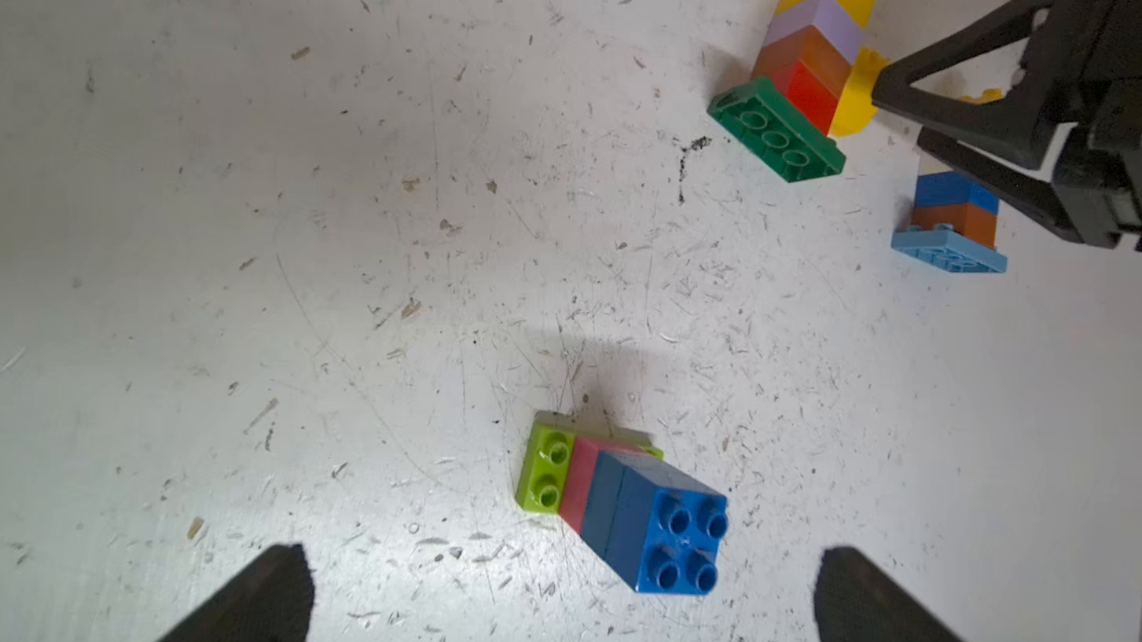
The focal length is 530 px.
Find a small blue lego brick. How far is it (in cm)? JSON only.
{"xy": [940, 246], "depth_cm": 29.7}
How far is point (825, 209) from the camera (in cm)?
29.4
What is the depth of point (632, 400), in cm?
24.1
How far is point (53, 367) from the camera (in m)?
0.154
